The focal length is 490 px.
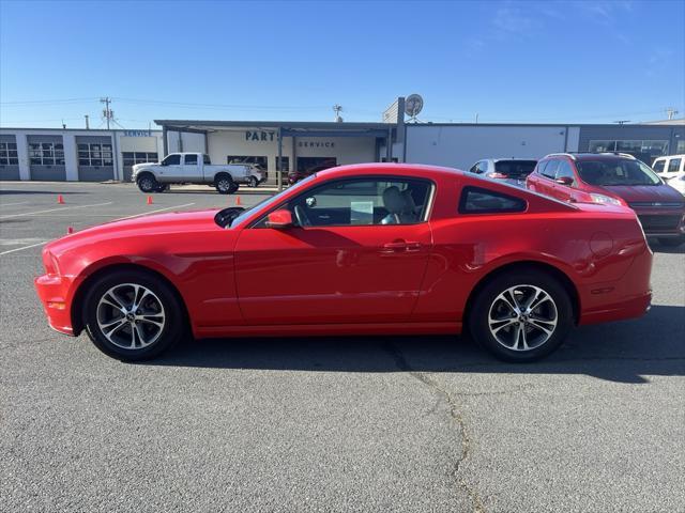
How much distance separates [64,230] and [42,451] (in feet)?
33.5

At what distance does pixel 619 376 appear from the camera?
363 cm

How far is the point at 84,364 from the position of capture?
3.77 meters

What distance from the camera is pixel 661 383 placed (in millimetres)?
3523

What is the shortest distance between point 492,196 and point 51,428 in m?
3.44

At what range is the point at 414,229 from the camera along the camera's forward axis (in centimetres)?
372

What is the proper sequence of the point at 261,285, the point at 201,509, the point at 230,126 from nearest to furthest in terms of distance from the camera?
the point at 201,509, the point at 261,285, the point at 230,126

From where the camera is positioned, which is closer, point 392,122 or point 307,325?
point 307,325

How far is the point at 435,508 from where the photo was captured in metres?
2.24

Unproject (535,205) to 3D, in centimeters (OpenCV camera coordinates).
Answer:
(155, -41, 389)

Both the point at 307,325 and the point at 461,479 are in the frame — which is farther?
the point at 307,325

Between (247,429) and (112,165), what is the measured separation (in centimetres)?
4596

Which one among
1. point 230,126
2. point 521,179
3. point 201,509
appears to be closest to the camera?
point 201,509

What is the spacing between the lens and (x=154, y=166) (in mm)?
27156

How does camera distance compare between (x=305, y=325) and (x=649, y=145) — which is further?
(x=649, y=145)

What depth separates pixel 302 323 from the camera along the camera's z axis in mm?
3758

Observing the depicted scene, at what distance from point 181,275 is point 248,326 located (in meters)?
0.64

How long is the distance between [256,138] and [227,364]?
1573 inches

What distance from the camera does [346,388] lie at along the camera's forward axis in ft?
11.3

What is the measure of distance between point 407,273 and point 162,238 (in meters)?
1.88

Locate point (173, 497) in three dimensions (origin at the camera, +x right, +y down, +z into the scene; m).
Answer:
(-0.80, 1.14, 2.31)

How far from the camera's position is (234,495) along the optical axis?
233 centimetres

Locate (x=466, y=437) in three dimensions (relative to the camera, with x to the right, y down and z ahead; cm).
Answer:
(72, 105, 282)
